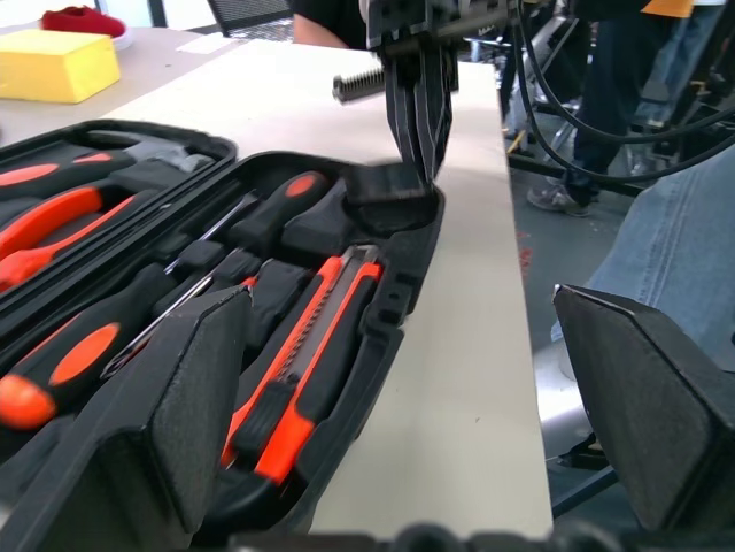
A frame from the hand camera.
[INFO] the point at (x=440, y=378) depth: 20.2 centimeters
[INFO] the point at (x=200, y=304) depth from viewpoint: 8.5 centimeters
[INFO] measured depth of the point at (x=422, y=206): 27.4 centimeters
[INFO] viewer distance to the utility knife @ (x=301, y=369): 17.6 centimeters
